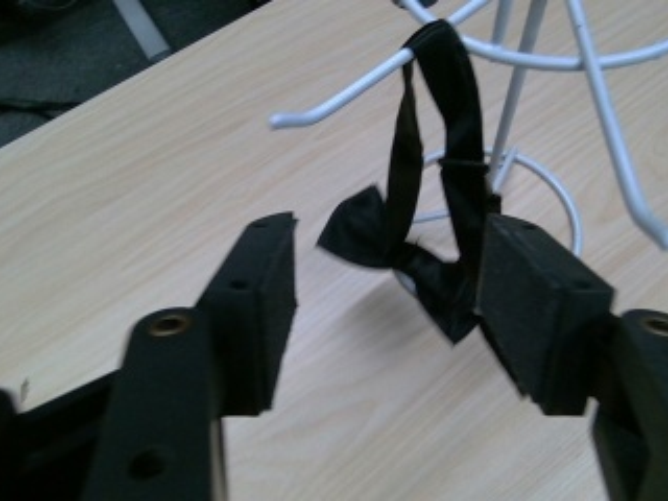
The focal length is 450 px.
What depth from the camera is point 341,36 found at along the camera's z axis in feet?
1.36

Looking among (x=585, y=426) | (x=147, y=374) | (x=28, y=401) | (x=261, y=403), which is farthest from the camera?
(x=28, y=401)

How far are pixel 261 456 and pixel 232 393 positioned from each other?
0.22 meters

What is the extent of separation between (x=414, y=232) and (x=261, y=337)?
25.3 centimetres

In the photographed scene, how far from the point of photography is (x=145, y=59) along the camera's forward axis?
137.8 cm

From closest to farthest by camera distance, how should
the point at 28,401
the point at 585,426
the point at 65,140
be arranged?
the point at 585,426
the point at 28,401
the point at 65,140

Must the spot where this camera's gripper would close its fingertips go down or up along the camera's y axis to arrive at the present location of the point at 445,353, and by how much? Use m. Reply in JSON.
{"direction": "down", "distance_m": 0.064}

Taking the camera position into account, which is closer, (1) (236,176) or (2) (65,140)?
(1) (236,176)

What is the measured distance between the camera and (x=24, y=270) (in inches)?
14.09

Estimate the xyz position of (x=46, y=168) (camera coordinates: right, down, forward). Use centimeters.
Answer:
(-24.3, -7.0, 39.7)

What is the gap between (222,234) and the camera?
1.134 feet

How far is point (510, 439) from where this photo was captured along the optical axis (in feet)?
0.85

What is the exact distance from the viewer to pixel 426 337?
29.2 cm

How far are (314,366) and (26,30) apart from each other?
5.693ft

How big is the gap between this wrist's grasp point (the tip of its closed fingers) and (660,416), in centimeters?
6.4

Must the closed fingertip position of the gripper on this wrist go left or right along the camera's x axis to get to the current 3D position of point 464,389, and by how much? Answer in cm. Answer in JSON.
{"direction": "right", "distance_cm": 6.4}

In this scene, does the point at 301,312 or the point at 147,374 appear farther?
the point at 301,312

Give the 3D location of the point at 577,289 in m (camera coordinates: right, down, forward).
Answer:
(0.041, 0.006, 0.073)

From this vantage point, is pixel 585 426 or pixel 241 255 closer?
pixel 241 255

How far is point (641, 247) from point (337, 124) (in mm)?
244

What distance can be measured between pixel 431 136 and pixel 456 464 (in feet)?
0.78

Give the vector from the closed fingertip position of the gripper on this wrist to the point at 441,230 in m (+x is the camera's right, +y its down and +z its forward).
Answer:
(0.061, -0.016, 0.210)

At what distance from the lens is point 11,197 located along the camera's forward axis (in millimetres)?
390

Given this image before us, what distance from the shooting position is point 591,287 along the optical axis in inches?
2.92

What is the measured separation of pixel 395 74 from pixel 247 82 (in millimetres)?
131

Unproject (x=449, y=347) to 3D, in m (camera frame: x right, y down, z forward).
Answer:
(0.075, 0.062, 0.287)

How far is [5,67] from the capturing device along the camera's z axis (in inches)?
56.86
